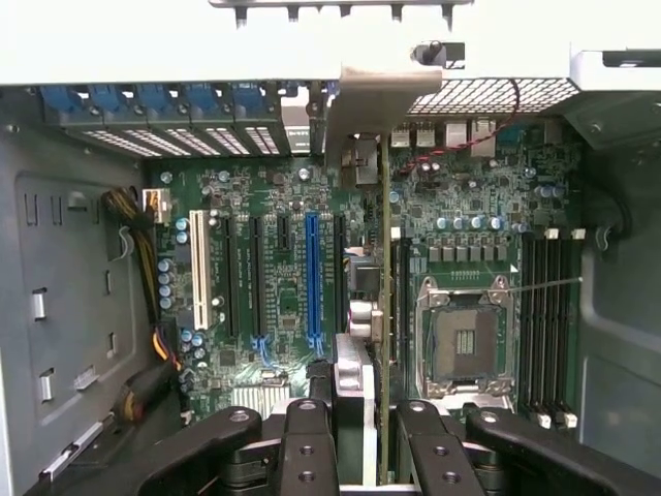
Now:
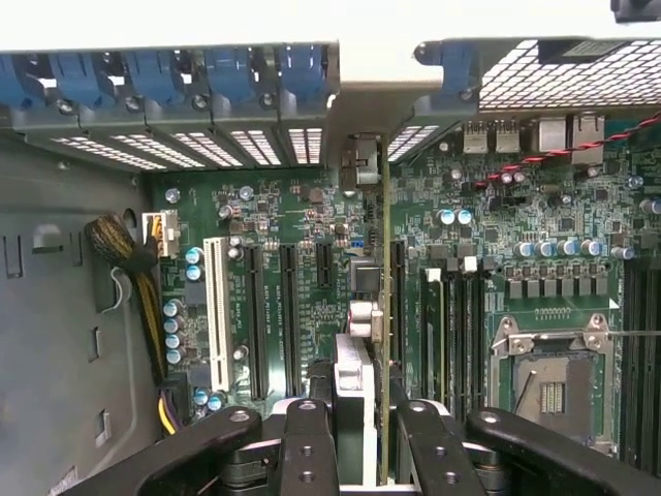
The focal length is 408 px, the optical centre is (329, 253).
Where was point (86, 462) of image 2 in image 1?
[101, 366]
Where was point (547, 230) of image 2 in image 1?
[461, 209]
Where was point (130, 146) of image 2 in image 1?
[136, 138]
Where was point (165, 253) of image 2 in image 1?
[160, 220]
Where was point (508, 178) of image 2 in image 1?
[427, 167]
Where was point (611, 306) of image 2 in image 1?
[512, 270]
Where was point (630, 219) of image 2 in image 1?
[526, 201]
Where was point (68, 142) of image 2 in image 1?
[93, 134]
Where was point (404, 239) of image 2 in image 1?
[347, 214]
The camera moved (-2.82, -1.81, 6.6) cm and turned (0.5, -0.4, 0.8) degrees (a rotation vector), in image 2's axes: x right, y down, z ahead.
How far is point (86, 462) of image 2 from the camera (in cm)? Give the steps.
Same point in image 1: (101, 366)
Lens distortion: small
Without the rotation = (101, 366) rotated by (-0.5, 0.4, -0.8) degrees = (106, 373)
Disparity in y = 373 - 462 = -89 px
Pixels from centre = 373 - 253 = 120 px
Depth = (focal length × move down - pixels from centre × move ahead) / disparity = (408 × (-1.81) - 120 × 6.6) / (-89) = (-738.48 - 792) / (-89) = -1530.48 / (-89) = 17.2 cm
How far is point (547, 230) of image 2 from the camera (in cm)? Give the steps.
Same point in image 1: (461, 209)
Lens distortion: small
Without the rotation = (461, 209) rotated by (-0.5, 0.4, -0.8) degrees = (463, 211)
Disparity in x = 463 - 547 = -84 px
Pixels from centre = 463 - 329 = 134 px
Depth = (focal length × move right - pixels from centre × move ahead) / disparity = (408 × (-2.82) - 134 × 6.6) / (-84) = (-1150.56 - 884.4) / (-84) = -2034.96 / (-84) = 24.2 cm
